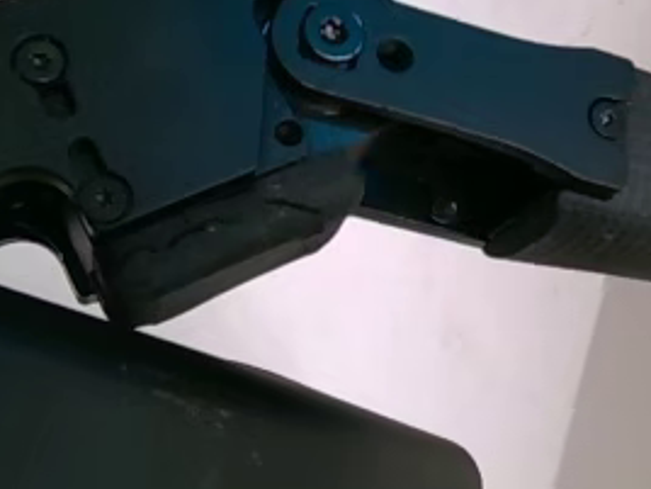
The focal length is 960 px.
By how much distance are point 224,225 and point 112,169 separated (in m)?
0.012

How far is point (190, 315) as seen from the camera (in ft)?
1.070

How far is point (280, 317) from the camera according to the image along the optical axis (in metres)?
0.372

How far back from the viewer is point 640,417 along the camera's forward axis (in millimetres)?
836

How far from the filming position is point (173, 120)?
0.085m

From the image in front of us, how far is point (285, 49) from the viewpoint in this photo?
0.290 ft

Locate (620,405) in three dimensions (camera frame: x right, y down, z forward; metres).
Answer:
(0.266, 0.144, 0.847)

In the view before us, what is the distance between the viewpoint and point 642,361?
86.1 centimetres

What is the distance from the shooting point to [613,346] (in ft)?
2.873

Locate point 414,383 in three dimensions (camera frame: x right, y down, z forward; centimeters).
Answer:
(4.5, 6.9, 47.8)

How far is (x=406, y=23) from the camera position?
0.093m

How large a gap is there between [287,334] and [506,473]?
286 mm

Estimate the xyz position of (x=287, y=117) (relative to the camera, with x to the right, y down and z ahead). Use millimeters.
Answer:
(-3, -12, 90)

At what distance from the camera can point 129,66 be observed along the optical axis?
0.277ft

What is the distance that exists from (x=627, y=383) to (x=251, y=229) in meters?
0.824
